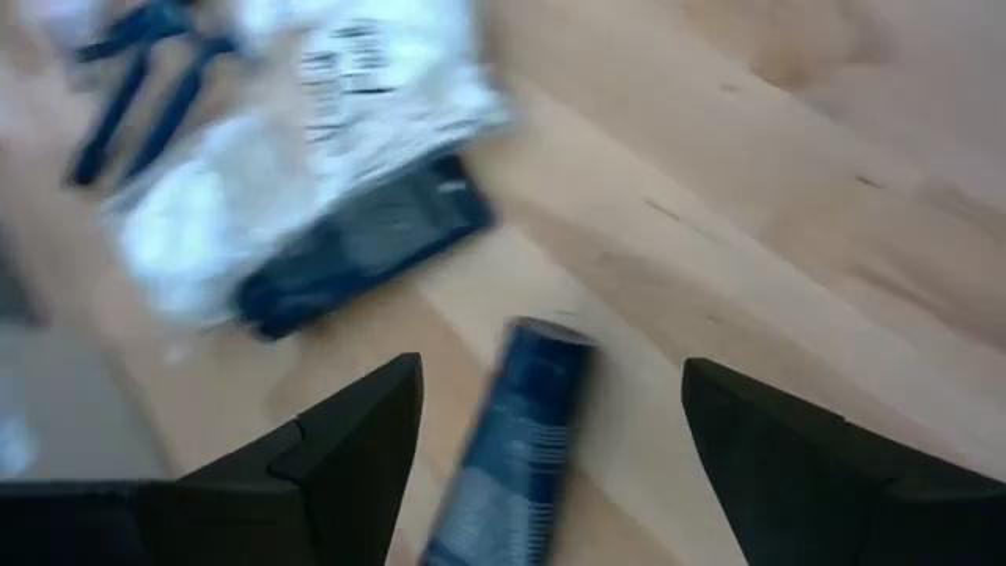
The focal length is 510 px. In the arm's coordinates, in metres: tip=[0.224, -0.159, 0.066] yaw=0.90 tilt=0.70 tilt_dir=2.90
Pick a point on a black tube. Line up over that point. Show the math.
Black tube: at (511, 425)
Where the gripper would land: (603, 397)
Gap right in the picture ≈ -0.024 m
Gap up in the picture ≈ -0.010 m
Picture right, in the arm's axes = (cos(yaw), sin(yaw)) = (cos(0.90), sin(0.90)) = (0.622, 0.783)
Picture up, in the arm's axes = (-sin(yaw), cos(yaw)) = (-0.783, 0.622)
Move = gap right × picture right + gap up × picture up = -0.024 × (0.622, 0.783) + (-0.010) × (-0.783, 0.622) = (-0.007, -0.025) m
Goal = tip + move = (0.224, -0.159) + (-0.007, -0.025) = (0.217, -0.184) m
Distance to move = √((-0.007)² + (-0.025)²) = 0.026 m
Lined up to begin with (within 0.02 m)? 0.026 ≥ 0.02, so no
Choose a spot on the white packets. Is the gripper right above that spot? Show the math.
White packets: at (315, 128)
Where the gripper would land: (603, 397)
Gap right in the picture ≈ -0.107 m
Gap up in the picture ≈ 0.108 m
Picture right, in the arm's axes = (cos(yaw), sin(yaw)) = (cos(0.90), sin(0.90)) = (0.622, 0.783)
Picture up, in the arm's axes = (-sin(yaw), cos(yaw)) = (-0.783, 0.622)
Move = gap right × picture right + gap up × picture up = -0.107 × (0.622, 0.783) + 0.108 × (-0.783, 0.622) = (-0.151, -0.017) m
Goal = tip + move = (0.224, -0.159) + (-0.151, -0.017) = (0.073, -0.176) m
Distance to move = √((-0.151)² + (-0.017)²) = 0.152 m
Lined up (within 0.02 m)? 0.152 ≥ 0.02, so no
